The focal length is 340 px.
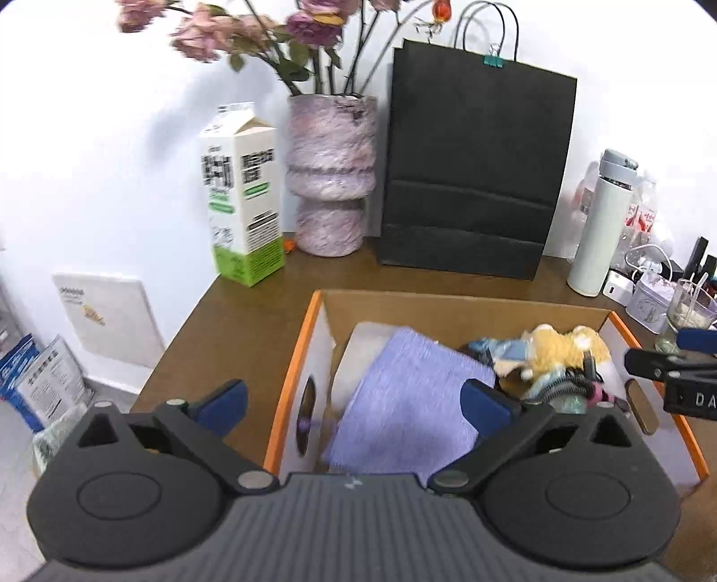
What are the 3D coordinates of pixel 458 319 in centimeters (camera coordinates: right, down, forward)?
(9.9, 1.8, 31.2)

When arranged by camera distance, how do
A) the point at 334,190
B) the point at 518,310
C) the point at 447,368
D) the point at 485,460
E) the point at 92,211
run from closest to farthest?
the point at 485,460, the point at 447,368, the point at 518,310, the point at 334,190, the point at 92,211

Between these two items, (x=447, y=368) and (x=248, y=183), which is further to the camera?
(x=248, y=183)

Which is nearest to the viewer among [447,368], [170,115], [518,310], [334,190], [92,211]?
[447,368]

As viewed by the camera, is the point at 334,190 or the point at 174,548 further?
the point at 334,190

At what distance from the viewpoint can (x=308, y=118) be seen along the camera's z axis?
0.382 metres

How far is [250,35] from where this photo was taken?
287 millimetres

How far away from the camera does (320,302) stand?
0.297m

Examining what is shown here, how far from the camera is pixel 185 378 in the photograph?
0.970 ft

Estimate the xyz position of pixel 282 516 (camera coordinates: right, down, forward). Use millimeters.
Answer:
(-13, 38, 49)

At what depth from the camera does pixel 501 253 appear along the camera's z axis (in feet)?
1.535

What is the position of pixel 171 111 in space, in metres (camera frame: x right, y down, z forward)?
(-0.340, -0.351, 0.479)

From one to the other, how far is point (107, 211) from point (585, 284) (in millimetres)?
975

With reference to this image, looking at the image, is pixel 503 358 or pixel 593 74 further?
pixel 593 74

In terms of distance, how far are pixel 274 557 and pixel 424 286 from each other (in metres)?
0.431

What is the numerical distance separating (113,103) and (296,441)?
72.1 centimetres

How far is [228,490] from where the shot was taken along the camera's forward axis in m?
0.057

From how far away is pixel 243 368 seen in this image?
1.029ft

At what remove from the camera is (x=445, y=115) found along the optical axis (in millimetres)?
377

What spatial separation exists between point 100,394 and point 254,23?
56.02 inches

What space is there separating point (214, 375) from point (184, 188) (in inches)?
17.44

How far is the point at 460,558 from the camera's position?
3.9cm

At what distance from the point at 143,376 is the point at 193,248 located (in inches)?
23.54
